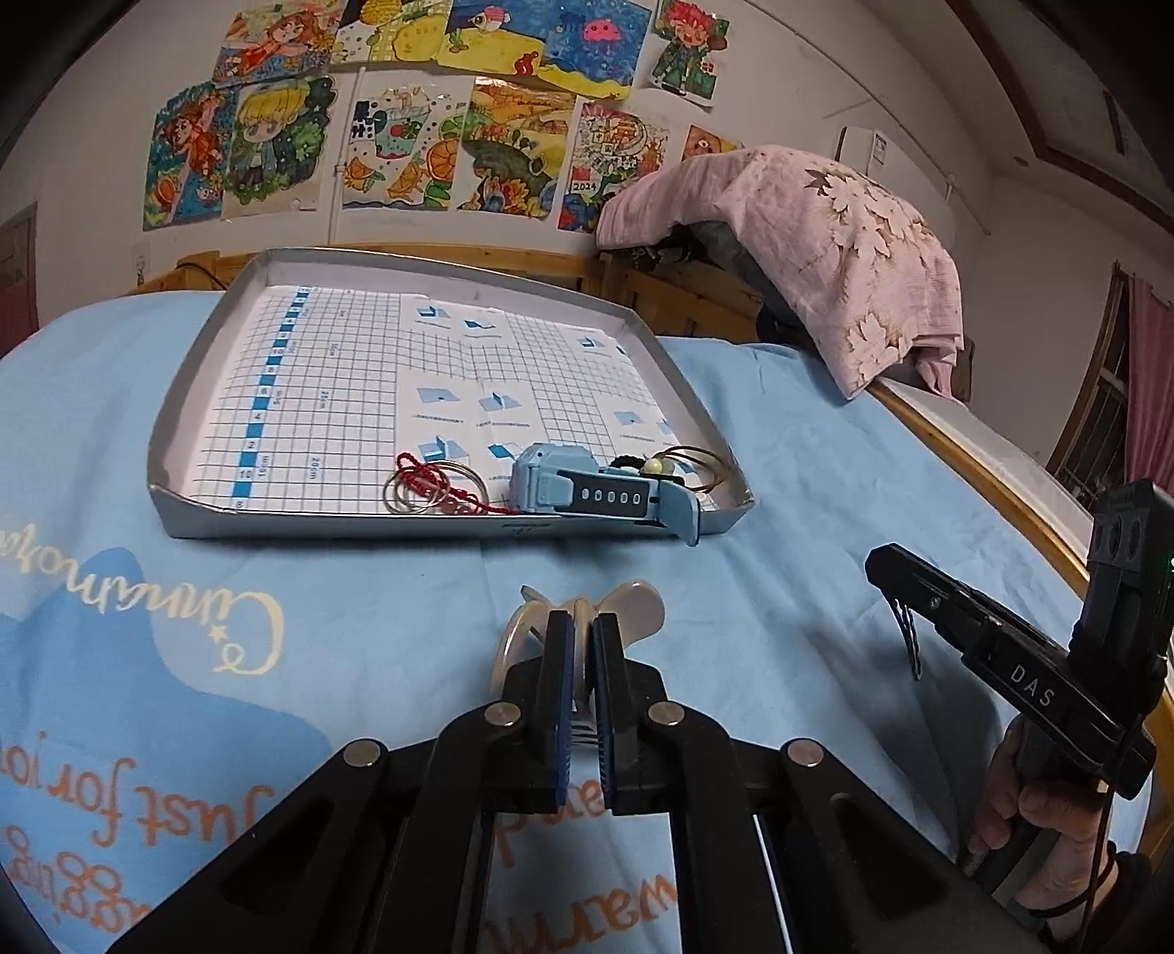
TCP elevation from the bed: 5.3cm
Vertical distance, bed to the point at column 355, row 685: 0.0cm
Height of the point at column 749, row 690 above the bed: 0.0cm
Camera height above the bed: 16.1cm
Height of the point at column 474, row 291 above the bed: 5.1cm
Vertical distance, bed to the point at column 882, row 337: 13.5cm
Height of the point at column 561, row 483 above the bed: 3.6cm
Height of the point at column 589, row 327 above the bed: 2.8cm
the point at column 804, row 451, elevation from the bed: 1.9cm
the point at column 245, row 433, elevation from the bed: 2.1cm
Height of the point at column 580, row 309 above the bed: 4.4cm
